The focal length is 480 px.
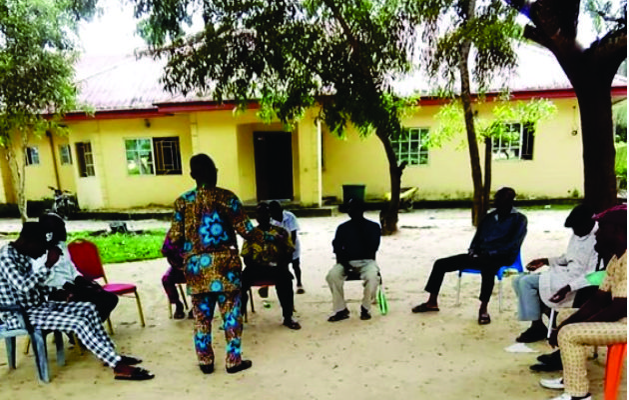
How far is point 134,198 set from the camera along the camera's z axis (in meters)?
13.0

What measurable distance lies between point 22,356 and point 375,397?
267cm

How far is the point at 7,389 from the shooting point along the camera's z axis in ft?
10.2

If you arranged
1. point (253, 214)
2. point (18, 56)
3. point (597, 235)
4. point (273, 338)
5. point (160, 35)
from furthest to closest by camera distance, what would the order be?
point (253, 214) > point (18, 56) > point (160, 35) > point (273, 338) > point (597, 235)

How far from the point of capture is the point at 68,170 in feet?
45.9

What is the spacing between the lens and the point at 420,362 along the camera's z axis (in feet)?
10.9

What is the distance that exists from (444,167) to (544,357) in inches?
371

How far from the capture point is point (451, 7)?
5820 millimetres

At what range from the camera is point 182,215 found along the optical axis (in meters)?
3.13

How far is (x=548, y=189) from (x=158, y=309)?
10.4 m

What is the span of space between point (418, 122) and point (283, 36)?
20.7 feet

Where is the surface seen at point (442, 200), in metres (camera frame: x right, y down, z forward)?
(3.25, 0.01, 12.23)

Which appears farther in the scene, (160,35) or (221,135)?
(221,135)

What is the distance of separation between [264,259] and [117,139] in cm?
997

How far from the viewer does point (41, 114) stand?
10.6 meters

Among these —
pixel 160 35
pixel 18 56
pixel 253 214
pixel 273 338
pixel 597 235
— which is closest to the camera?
pixel 597 235

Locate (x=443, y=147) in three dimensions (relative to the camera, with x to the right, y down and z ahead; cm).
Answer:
(322, -131, 1204)

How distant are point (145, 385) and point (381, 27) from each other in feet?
18.2

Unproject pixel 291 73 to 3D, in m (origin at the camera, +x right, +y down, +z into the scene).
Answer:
(-0.34, -1.83, 7.00)

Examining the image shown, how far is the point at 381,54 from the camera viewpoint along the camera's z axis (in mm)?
6812

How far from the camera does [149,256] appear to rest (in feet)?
24.0

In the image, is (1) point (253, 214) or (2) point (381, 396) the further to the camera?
(1) point (253, 214)
